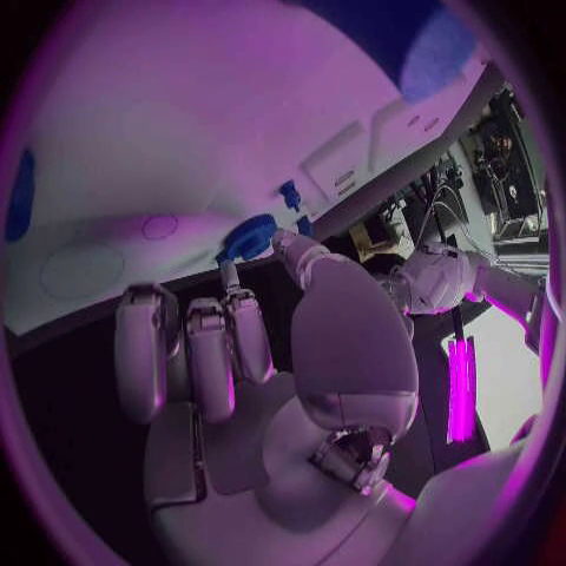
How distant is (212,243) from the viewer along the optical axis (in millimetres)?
151

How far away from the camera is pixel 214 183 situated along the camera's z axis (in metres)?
0.08

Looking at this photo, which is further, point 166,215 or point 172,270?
point 172,270

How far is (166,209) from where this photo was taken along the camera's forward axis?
0.245 feet

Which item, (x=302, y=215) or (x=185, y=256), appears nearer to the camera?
(x=185, y=256)

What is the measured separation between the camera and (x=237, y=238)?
0.15 metres

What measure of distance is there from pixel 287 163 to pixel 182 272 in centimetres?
15.0

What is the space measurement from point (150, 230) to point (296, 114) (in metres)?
0.10

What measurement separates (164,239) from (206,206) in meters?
0.04

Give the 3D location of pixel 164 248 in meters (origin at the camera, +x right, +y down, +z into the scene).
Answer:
(-0.090, -0.022, 0.105)

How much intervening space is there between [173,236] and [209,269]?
0.11m

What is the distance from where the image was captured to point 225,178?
0.08 meters

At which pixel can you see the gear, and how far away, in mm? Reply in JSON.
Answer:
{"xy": [248, 236], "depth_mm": 150}

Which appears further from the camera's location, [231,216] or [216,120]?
[231,216]

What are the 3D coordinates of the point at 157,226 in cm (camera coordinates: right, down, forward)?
(-7.6, -2.8, 8.0)

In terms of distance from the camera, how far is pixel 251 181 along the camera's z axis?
100 millimetres

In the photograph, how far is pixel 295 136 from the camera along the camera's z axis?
3.11 inches

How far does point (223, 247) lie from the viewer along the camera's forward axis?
17.6cm
